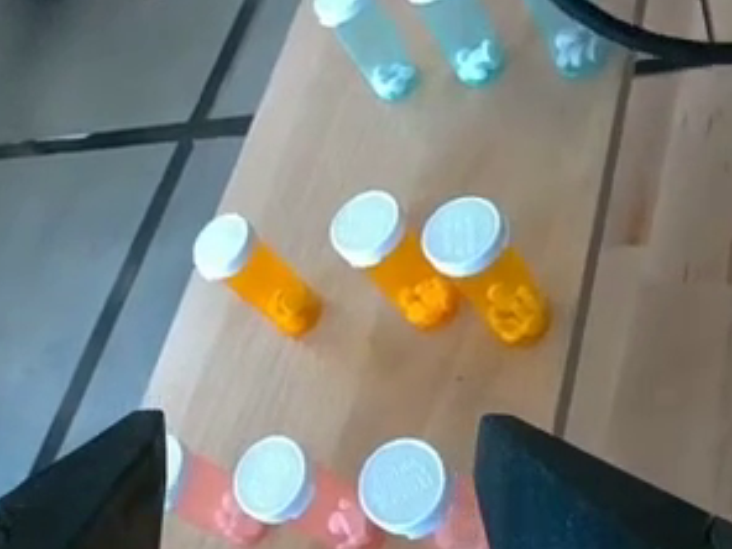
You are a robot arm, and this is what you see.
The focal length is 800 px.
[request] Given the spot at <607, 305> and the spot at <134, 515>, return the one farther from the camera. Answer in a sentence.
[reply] The farther one is the spot at <607, 305>.
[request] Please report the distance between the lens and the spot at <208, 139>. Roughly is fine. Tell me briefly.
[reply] 2.25 metres or so.
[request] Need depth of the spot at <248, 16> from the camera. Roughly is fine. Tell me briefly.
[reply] About 2.48 metres from the camera.
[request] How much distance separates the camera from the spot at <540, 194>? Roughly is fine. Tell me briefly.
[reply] About 0.33 metres.
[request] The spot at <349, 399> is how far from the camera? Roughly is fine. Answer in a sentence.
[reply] It's roughly 0.32 metres from the lens.
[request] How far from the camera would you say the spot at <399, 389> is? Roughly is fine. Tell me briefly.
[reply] Roughly 0.31 metres from the viewpoint.
